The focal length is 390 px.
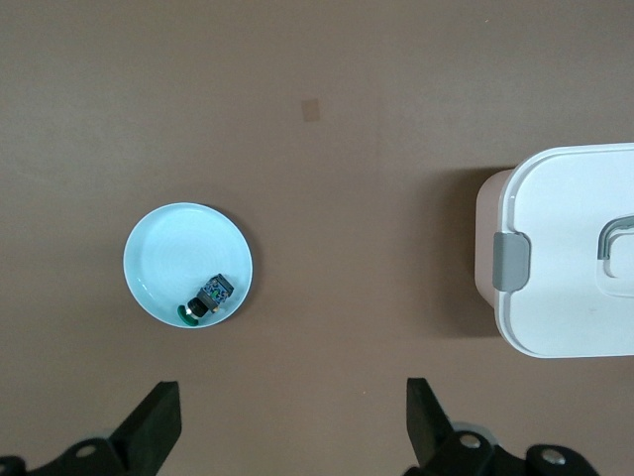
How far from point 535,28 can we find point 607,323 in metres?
0.390

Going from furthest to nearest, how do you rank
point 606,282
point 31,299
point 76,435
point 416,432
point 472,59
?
1. point 76,435
2. point 31,299
3. point 472,59
4. point 606,282
5. point 416,432

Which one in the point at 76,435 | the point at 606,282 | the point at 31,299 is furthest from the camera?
the point at 76,435

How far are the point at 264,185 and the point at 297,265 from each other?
0.410 feet

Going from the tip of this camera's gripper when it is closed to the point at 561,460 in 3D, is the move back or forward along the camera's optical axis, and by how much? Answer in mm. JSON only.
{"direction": "back", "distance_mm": 72}

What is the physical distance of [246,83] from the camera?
524 millimetres

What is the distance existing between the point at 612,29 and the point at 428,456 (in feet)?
2.099

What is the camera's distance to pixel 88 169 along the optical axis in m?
0.543

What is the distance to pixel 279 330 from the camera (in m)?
0.585

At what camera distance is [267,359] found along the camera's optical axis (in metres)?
0.593

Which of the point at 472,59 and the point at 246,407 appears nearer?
the point at 472,59

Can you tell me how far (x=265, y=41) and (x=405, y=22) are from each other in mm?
189

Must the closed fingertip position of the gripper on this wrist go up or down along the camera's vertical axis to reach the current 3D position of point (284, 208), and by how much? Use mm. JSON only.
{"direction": "up", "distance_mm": 110}

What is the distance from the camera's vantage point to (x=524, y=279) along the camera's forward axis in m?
0.407

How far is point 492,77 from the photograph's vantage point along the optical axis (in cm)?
52.2

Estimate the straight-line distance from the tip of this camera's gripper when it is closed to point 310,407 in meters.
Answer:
0.485

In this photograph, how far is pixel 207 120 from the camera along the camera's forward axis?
1.745ft

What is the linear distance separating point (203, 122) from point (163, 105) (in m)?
0.059

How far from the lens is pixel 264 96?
0.526 m

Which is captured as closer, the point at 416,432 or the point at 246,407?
the point at 416,432

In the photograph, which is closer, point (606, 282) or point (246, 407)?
point (606, 282)

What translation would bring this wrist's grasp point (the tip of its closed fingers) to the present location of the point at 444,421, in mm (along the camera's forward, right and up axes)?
(-49, 48, 8)

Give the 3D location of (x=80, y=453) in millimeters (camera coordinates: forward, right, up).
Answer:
(101, -63, -56)

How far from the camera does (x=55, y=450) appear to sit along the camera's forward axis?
619 mm

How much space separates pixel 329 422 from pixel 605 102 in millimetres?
620

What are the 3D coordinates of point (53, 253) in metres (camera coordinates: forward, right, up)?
(0.564, -0.395, -0.017)

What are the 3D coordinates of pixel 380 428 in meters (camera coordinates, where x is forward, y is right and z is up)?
(0.613, 0.097, -0.300)
